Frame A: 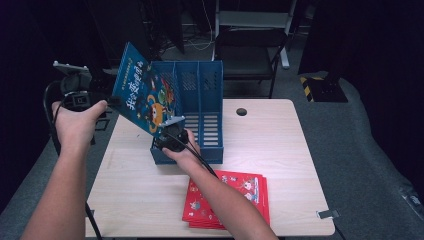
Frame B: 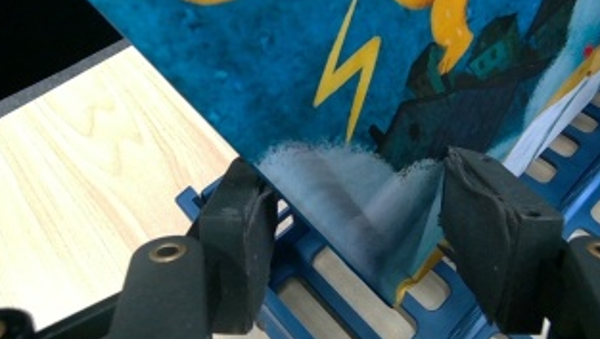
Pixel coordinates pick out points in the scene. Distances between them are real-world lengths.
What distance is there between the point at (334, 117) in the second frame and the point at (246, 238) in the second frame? 0.035 m
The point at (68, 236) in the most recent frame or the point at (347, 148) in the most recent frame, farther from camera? the point at (68, 236) in the most recent frame
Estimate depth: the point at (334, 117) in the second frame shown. 0.092 m
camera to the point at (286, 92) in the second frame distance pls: 0.082 m
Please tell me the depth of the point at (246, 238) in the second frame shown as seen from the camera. 0.072 m
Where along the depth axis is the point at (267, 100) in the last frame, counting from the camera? 0.081 m
